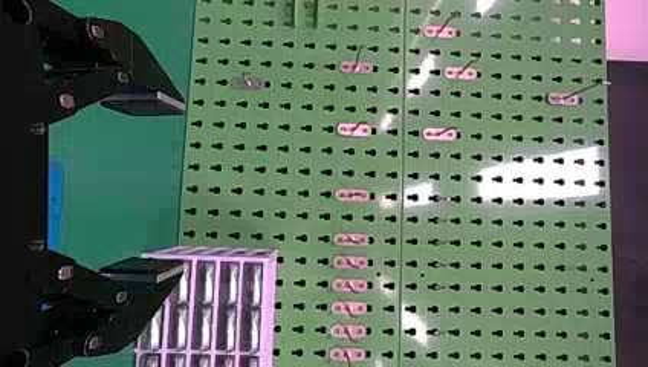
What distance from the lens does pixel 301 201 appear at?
744 mm

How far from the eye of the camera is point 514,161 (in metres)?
0.78

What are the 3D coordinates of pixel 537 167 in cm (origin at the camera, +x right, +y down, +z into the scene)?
(50.1, -4.3, 76.7)

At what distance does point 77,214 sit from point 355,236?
1.676ft

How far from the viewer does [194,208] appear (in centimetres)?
75.1

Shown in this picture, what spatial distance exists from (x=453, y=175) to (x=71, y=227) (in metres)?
0.71

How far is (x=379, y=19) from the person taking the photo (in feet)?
2.58

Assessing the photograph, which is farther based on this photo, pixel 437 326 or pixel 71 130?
pixel 437 326

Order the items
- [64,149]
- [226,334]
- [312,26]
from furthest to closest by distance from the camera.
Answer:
[312,26] → [226,334] → [64,149]

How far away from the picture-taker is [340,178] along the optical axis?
75.1cm

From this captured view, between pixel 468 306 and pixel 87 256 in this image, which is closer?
pixel 87 256

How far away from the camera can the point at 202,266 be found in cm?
57.7

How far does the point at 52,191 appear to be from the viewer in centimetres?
24.5

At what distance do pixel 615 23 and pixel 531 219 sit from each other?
793 mm

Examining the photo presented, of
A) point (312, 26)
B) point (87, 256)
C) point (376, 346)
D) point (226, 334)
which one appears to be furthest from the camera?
point (312, 26)

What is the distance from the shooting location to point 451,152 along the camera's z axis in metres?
0.76

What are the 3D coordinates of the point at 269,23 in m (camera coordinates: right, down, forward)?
(-0.128, -0.390, 0.790)

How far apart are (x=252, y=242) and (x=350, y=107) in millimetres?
386

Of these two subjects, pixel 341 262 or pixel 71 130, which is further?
pixel 341 262

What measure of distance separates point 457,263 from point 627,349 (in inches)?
24.79

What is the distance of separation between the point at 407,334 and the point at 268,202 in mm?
426

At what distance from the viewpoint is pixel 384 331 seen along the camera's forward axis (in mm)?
748

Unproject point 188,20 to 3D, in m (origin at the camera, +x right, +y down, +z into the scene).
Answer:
(-0.300, -0.369, 0.731)
